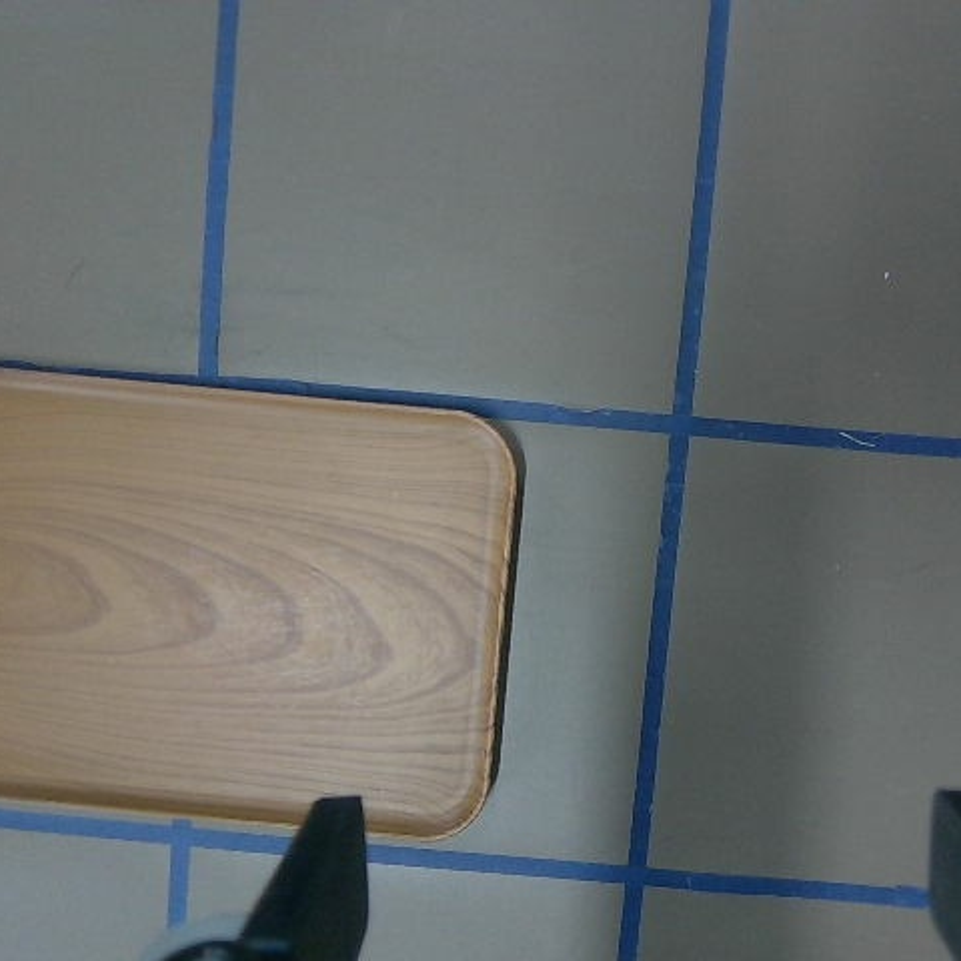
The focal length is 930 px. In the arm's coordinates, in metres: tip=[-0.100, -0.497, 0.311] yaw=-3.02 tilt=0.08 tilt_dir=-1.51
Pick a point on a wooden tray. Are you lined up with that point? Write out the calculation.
Wooden tray: pixel (211, 601)
Spot straight below the gripper: (596, 575)
Offset right in the image ≈ -0.202 m
Offset up in the image ≈ -0.010 m
Image right, in the arm's axes = (cos(yaw), sin(yaw)) = (cos(-3.02), sin(-3.02)) = (-0.993, -0.121)
Image up, in the arm's axes = (-sin(yaw), cos(yaw)) = (0.121, -0.993)
Move = offset right × image right + offset up × image up = -0.202 × (-0.993, -0.121) + (-0.010) × (0.121, -0.993) = (0.199, 0.034) m
Goal = tip + move = (-0.100, -0.497) + (0.199, 0.034) = (0.099, -0.463) m
Length of the move = √(0.199² + 0.034²) = 0.202 m
Lined up (within 0.02 m)? 0.202 ≥ 0.02, so no
